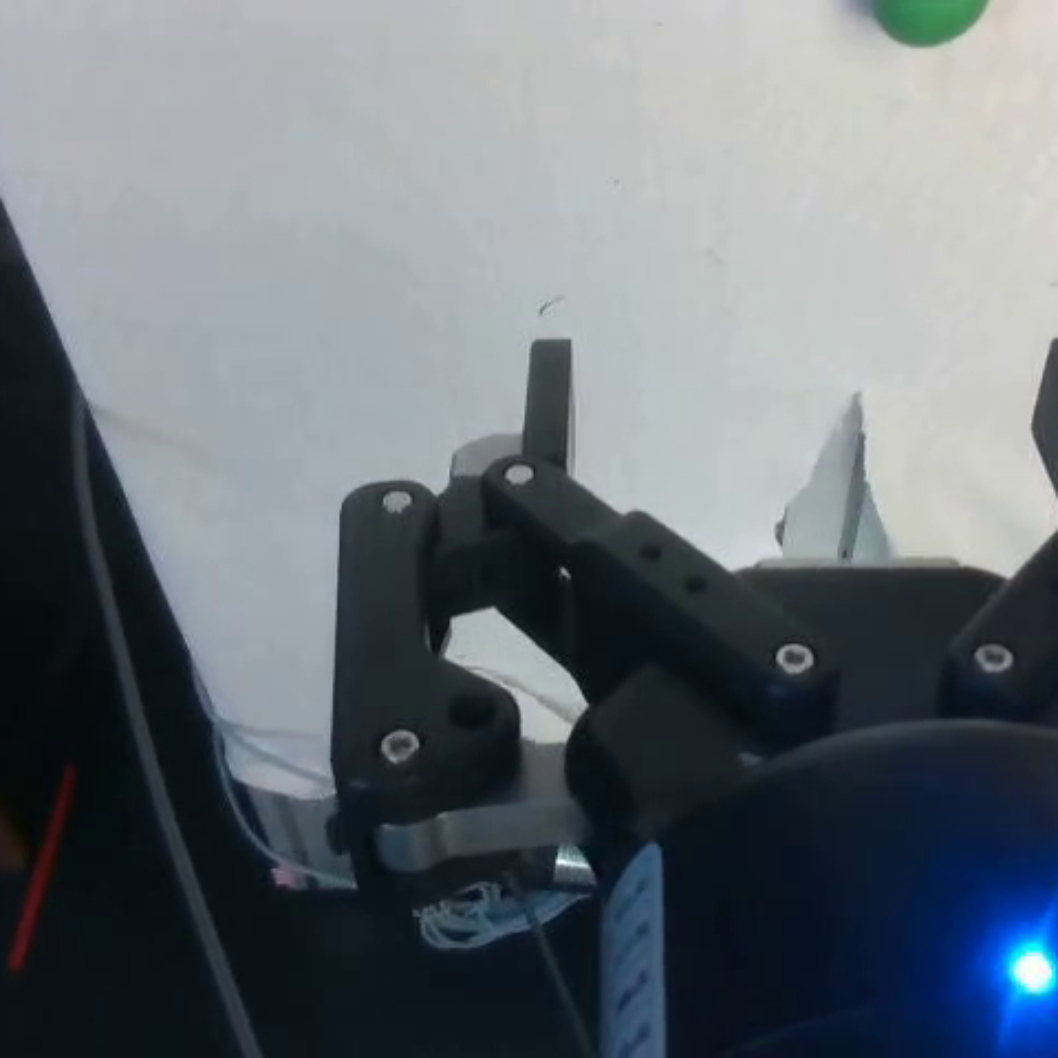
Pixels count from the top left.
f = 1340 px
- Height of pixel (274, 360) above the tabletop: 0 cm
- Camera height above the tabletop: 48 cm
